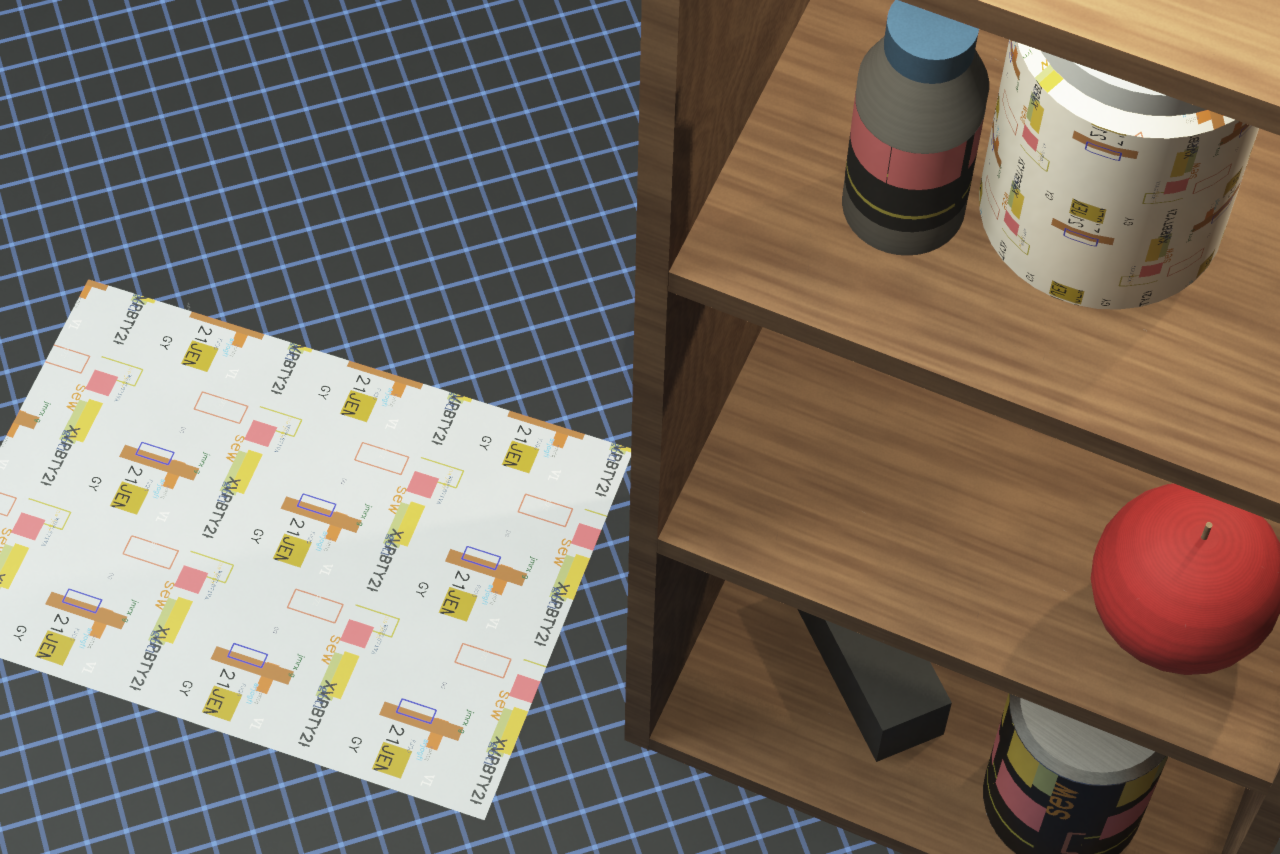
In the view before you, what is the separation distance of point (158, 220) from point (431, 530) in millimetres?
234

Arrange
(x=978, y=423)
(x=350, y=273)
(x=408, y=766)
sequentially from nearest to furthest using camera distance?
(x=978, y=423), (x=408, y=766), (x=350, y=273)

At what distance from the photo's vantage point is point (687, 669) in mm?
1410

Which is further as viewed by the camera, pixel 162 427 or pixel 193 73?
pixel 193 73

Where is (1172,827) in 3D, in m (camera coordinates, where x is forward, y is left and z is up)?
(1.373, -0.246, -0.185)

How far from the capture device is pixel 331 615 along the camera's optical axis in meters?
1.435

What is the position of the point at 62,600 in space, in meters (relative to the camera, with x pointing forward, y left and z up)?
(1.437, 0.279, -0.084)

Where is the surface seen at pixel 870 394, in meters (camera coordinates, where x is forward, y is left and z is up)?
(1.251, -0.097, 0.014)

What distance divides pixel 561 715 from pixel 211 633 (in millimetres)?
174

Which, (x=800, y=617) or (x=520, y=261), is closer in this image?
(x=800, y=617)

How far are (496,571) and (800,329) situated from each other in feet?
1.456

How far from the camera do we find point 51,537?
145.4 cm

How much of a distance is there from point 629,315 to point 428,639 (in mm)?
208

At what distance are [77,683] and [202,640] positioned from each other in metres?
0.062

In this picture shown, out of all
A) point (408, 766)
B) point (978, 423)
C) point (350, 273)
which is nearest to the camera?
point (978, 423)

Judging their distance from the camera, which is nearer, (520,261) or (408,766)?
(408,766)

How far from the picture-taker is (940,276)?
1.041 meters

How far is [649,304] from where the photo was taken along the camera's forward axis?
106.3 cm

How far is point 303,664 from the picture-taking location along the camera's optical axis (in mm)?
1422

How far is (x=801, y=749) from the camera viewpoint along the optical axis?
1390 millimetres

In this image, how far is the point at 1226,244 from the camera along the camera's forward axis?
1.049 meters

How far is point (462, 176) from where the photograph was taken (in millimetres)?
1563

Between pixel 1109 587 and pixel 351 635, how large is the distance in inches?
16.72
